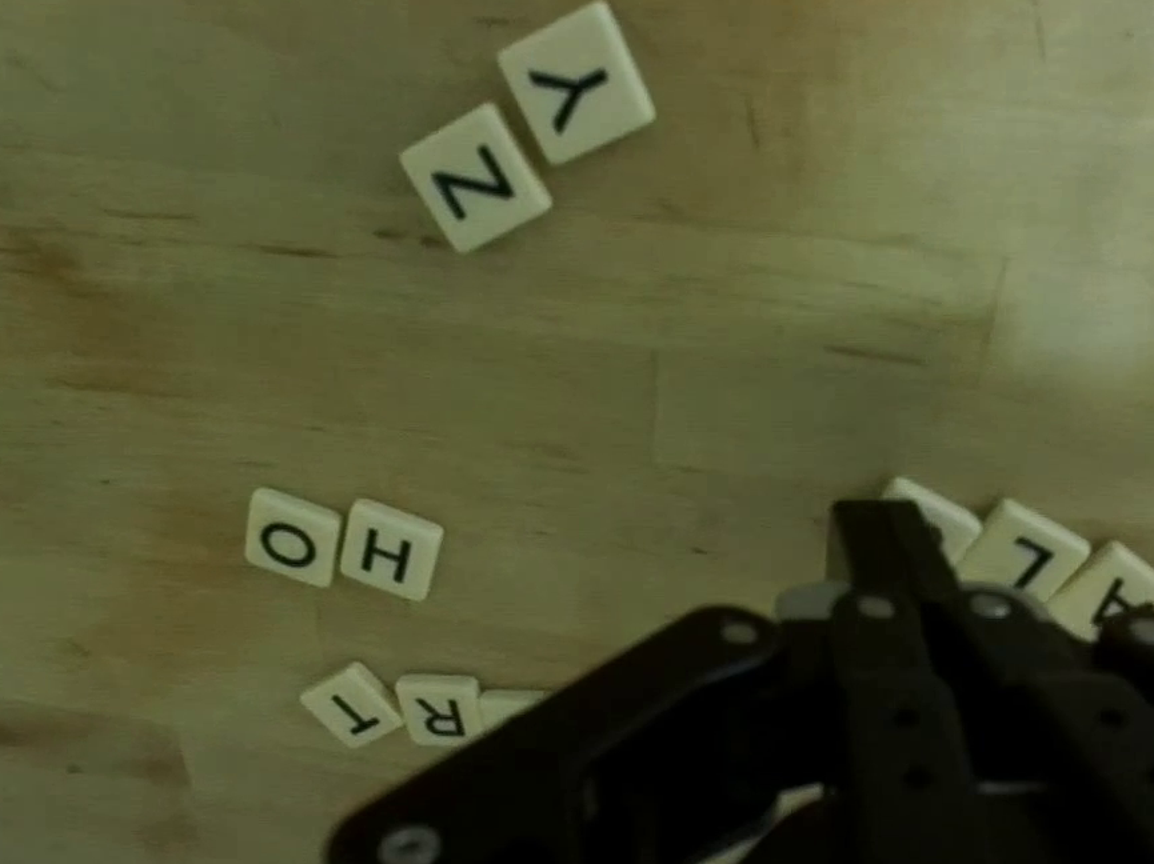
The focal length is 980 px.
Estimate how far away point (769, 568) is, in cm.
19.3
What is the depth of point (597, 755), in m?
0.097
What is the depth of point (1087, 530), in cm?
17.9
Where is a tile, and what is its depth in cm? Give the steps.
Position in the image: (570, 68)
Edges: (522, 112), (632, 57)
Size in the image = √((632 − 522)² + (112 − 57)²) = 123 px
Real size ≈ 1.9 cm
Distance = focal length × real size ÷ size in the image = 980 × 1.9 ÷ 123 = 15.1 cm
